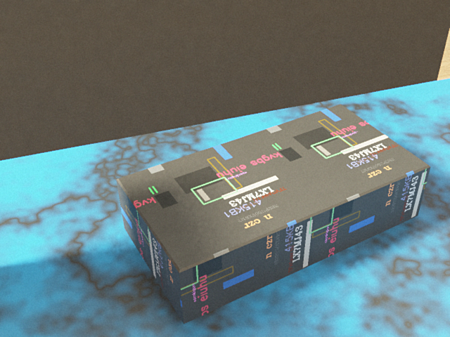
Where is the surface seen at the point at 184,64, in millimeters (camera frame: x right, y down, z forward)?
(-43, -111, 600)

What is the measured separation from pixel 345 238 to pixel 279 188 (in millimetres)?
40

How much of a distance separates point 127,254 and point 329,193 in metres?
0.099

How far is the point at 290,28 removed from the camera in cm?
61.4

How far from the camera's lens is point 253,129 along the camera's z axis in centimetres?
35.3

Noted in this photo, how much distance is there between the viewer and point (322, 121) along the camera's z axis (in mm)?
298

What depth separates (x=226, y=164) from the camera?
269 millimetres

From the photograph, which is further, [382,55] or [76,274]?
[382,55]

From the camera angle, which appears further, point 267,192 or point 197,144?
point 197,144

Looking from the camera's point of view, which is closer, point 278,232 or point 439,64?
point 278,232

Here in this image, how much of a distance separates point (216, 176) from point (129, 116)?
373 millimetres

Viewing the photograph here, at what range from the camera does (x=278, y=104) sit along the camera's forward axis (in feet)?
2.195

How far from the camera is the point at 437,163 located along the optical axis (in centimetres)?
32.2

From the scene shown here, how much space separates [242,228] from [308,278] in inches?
1.75

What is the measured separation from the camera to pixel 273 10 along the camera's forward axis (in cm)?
59.6

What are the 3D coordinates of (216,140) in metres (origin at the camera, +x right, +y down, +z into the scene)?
(-0.005, -0.017, 0.344)

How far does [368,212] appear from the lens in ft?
0.857
